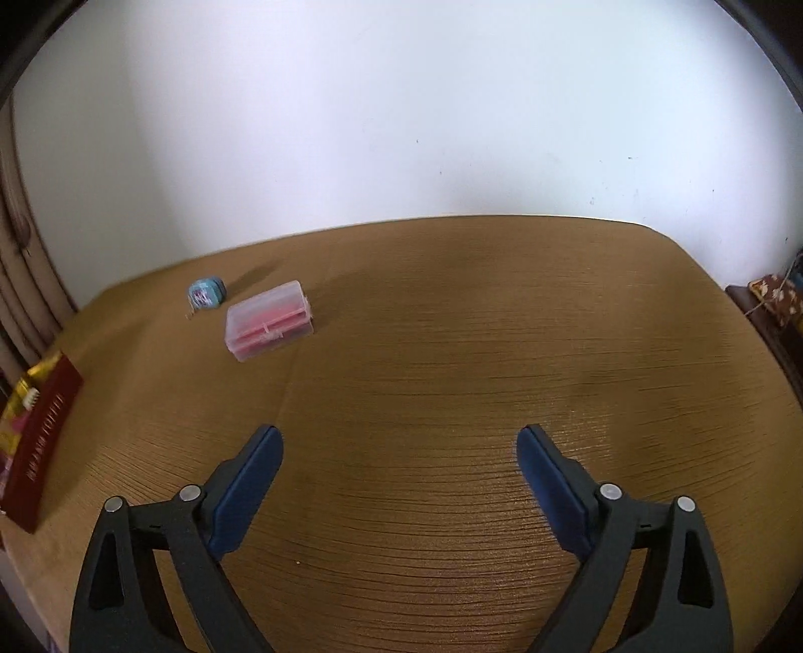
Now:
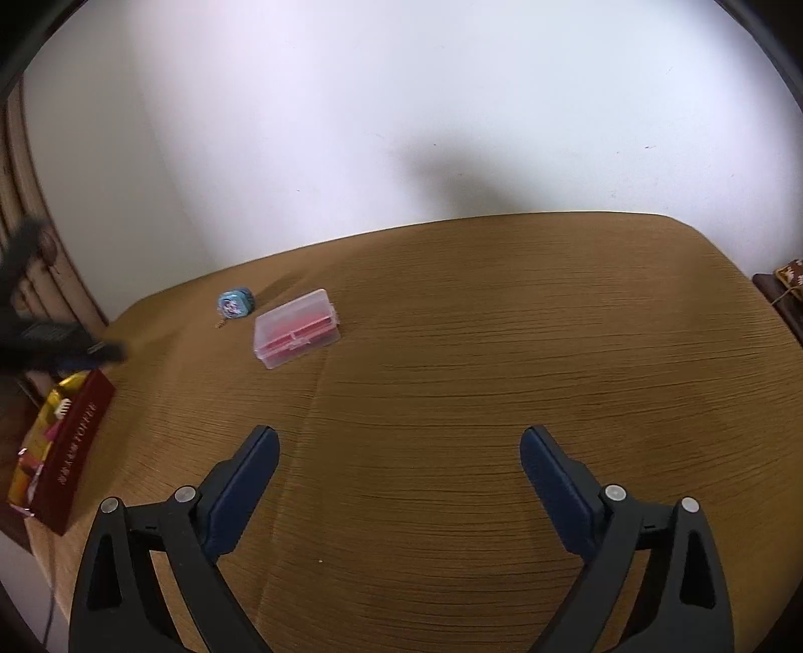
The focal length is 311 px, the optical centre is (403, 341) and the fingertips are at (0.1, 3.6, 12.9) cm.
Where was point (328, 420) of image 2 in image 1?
[303, 416]
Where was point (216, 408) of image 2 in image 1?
[187, 402]
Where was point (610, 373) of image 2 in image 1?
[589, 376]
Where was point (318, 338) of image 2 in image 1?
[291, 332]
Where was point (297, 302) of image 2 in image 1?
[270, 293]
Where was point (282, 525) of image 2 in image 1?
[258, 524]
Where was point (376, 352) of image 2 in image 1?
[351, 348]
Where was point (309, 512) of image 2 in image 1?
[285, 511]
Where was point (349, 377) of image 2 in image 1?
[324, 374]
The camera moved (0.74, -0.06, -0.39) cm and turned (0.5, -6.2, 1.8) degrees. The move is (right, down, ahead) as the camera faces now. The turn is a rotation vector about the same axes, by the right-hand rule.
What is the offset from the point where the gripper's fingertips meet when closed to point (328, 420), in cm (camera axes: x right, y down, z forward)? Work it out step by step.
Match in image 1: (303, 416)
Lens distortion: too large to triangulate
Depth ≈ 18.9 cm
Right of the camera ≈ -4.7 cm
Down from the camera ≈ 5.0 cm
From the fingertips = (right, down, depth) - fingertips = (-4.7, 5.0, 18.9) - (0.1, 3.6, 12.9) = (-4.8, 1.4, 6.0) cm
Is that point where the fingertips would close? no
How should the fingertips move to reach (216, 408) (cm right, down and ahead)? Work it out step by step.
Match in image 1: (187, 402)
Lens distortion: too large to triangulate
Depth ≈ 21.9 cm
Right of the camera ≈ -15.4 cm
Down from the camera ≈ 5.5 cm
From the fingertips = (right, down, depth) - fingertips = (-15.4, 5.5, 21.9) - (0.1, 3.6, 12.9) = (-15.5, 1.9, 9.0) cm
Is that point where the fingertips would close? no
